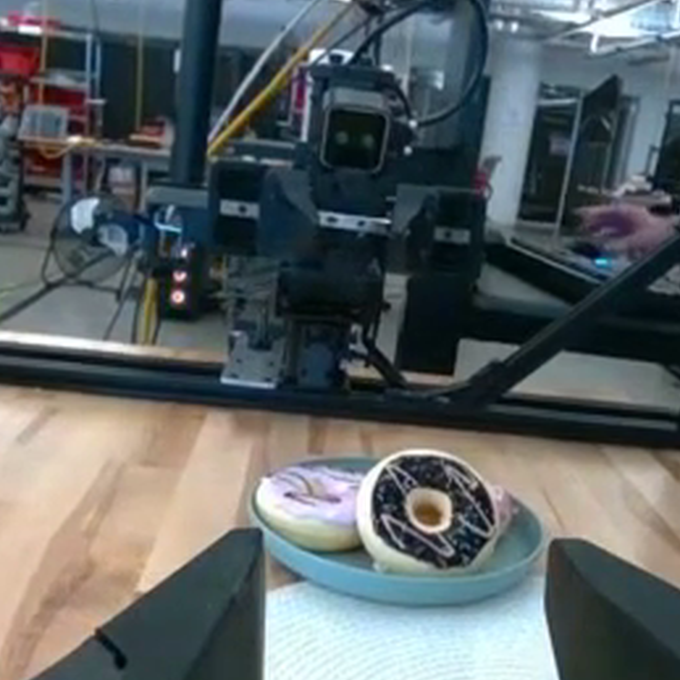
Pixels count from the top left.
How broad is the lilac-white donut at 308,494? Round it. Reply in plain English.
0.05m
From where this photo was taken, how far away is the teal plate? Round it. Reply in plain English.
That's 0.44m.
